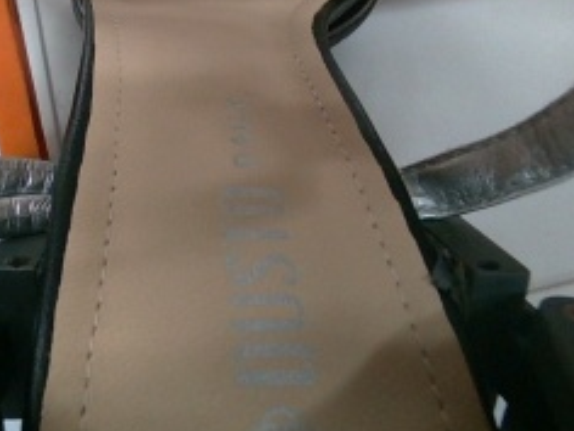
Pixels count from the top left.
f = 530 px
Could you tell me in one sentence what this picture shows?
It is a close-up of a tan insole with stitched edges and faded grey lettering, with dark edging and shiny silvery straps at the sides.
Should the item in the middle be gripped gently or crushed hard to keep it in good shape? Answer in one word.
Gently
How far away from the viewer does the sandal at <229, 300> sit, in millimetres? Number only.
66
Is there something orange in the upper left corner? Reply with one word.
Yes
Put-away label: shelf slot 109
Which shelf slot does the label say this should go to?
It should go to shelf slot 109.
